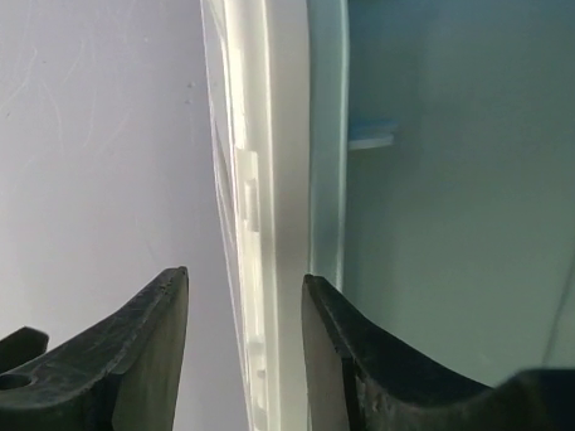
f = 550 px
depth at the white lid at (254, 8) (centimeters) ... 14
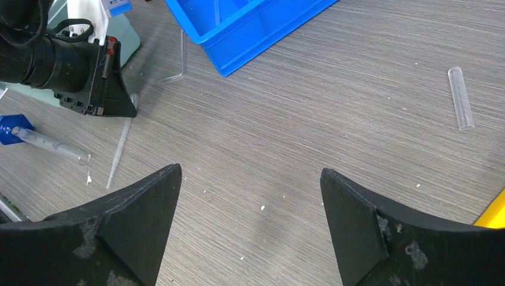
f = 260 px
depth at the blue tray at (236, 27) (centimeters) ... 32
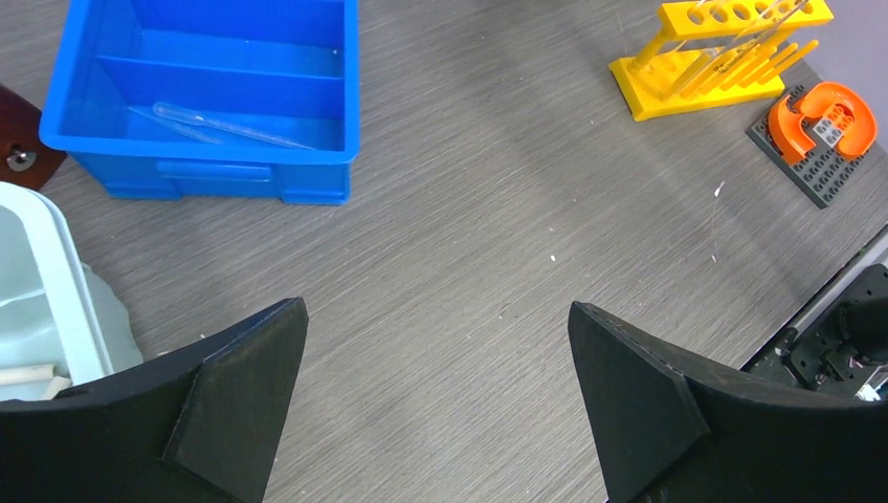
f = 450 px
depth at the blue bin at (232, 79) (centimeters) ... 36
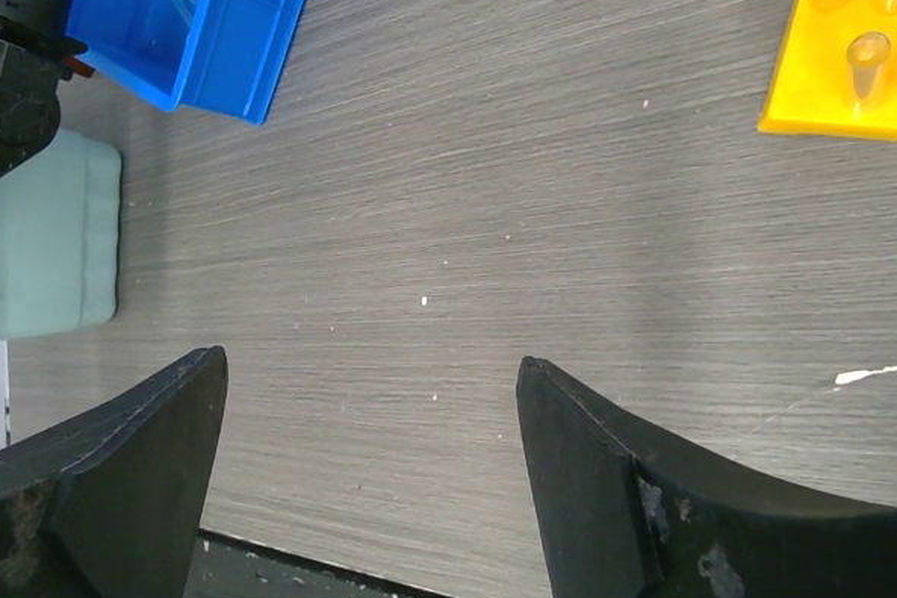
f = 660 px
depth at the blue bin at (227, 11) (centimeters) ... 44
